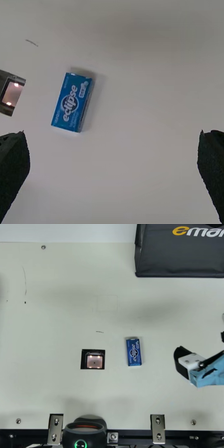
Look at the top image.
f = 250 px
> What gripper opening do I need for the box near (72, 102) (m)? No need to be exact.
0.04
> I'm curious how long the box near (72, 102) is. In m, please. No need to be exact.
0.08
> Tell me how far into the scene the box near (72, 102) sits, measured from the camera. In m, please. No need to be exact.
0.33
